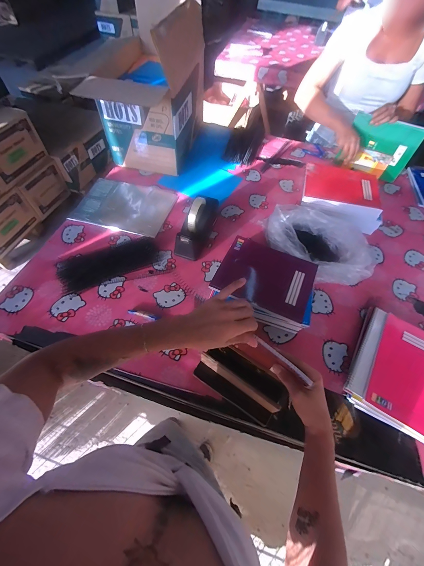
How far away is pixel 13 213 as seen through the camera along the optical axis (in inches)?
66.67

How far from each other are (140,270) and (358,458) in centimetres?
70.9

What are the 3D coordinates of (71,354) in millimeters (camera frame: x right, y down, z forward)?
(-213, 108, 370)

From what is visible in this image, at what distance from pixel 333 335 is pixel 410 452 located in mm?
281

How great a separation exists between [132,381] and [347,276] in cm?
64.2

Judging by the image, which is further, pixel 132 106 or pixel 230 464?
pixel 230 464

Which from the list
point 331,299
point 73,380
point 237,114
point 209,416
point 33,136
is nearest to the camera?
point 73,380

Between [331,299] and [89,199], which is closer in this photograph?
[331,299]

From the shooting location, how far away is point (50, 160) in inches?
73.92

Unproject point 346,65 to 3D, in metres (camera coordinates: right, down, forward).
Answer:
(0.530, -0.853, 0.963)

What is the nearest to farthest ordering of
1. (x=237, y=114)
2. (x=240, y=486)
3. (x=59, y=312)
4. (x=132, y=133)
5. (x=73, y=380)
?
(x=73, y=380) < (x=59, y=312) < (x=132, y=133) < (x=240, y=486) < (x=237, y=114)

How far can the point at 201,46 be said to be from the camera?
38.63 inches

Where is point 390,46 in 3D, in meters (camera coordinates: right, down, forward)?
(0.666, -0.879, 0.912)

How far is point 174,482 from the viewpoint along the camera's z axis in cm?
28.1

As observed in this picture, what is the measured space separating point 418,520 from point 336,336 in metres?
1.299

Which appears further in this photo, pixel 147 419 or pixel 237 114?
pixel 237 114

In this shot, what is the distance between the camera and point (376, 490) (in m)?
1.215

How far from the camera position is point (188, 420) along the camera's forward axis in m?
1.318

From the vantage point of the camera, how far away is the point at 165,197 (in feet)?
3.082

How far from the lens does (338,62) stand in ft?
3.155

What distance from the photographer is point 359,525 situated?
1.182 meters

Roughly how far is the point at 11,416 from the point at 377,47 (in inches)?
57.31

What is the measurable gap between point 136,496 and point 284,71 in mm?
2427
